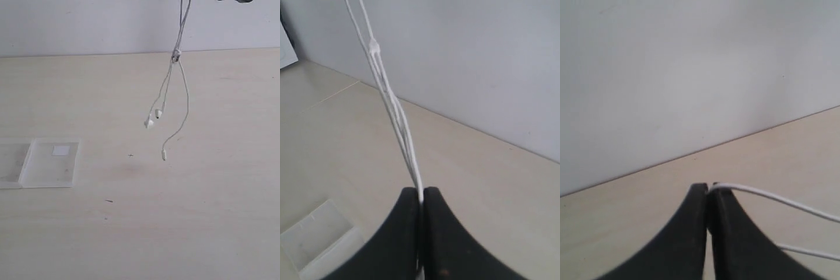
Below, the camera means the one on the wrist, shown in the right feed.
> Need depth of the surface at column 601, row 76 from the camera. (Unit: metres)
0.392 m.
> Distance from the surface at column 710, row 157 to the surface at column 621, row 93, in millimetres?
252 mm.
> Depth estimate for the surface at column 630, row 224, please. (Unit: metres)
0.544 m.
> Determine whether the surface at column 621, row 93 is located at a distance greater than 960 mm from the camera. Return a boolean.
False
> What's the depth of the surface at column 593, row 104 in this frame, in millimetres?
430 mm.
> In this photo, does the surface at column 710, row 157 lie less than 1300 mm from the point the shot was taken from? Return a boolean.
True
